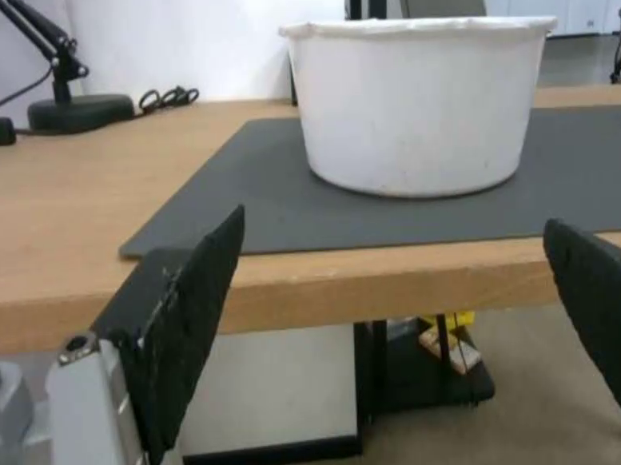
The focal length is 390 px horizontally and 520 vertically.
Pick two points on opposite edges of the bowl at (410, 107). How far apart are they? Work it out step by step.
True size ~ 18.8 cm
Opposite edges: (299, 111), (532, 104)
Size in the image = sqrt((532 - 299)**2 + (111 - 104)**2) = 233 px
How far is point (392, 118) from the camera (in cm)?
26.8
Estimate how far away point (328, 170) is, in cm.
31.7
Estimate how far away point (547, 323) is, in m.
1.64
